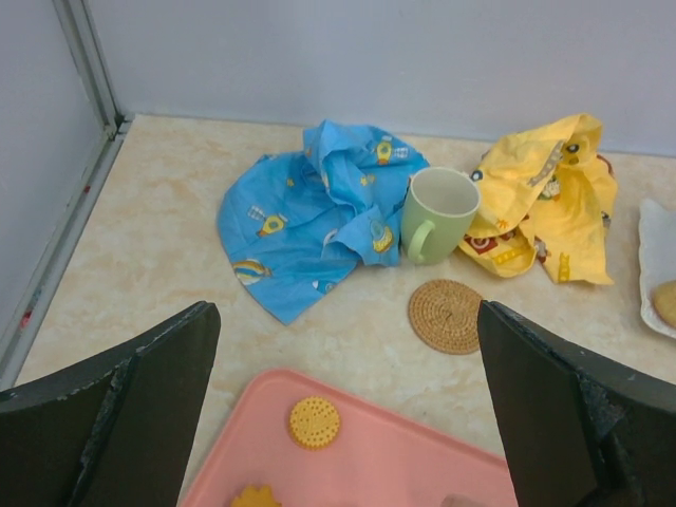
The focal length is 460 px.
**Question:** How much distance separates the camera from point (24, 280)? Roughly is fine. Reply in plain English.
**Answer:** Point (24, 280) is at a depth of 22 inches.

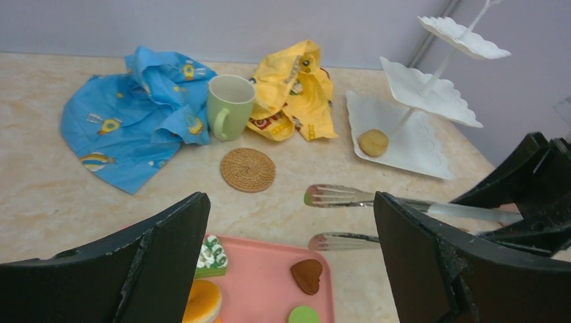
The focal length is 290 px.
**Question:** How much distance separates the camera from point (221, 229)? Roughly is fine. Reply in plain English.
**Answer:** Point (221, 229) is at a depth of 17 inches.

